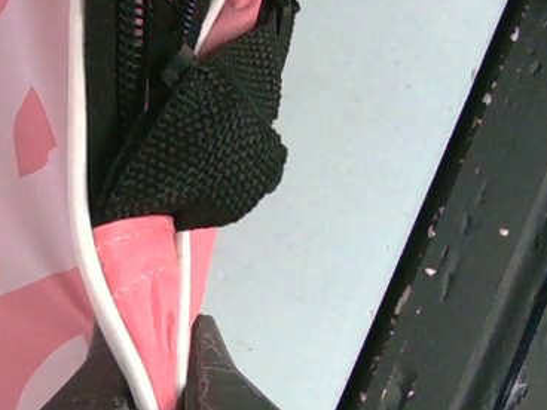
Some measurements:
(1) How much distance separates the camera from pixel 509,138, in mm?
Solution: About 310 millimeters.
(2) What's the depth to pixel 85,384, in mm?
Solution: About 94 millimeters.
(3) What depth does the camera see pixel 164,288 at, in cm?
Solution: Roughly 9.4 centimeters.
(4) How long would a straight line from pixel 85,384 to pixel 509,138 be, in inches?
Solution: They're about 10.3 inches apart.
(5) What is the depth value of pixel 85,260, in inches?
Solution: Somewhere near 3.5 inches.
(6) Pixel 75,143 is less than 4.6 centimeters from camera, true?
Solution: No
